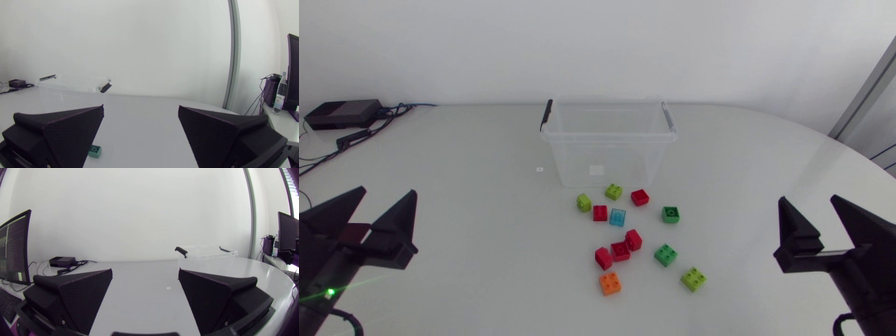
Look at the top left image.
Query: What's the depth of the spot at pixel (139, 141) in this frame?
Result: I'd say 0.365m.
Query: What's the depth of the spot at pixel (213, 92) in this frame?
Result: I'd say 0.866m.
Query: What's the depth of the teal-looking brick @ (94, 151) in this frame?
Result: I'd say 0.266m.
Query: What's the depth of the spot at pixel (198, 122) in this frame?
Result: I'd say 0.073m.
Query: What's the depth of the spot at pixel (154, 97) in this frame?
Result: I'd say 0.816m.
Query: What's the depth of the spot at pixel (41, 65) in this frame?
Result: I'd say 0.709m.
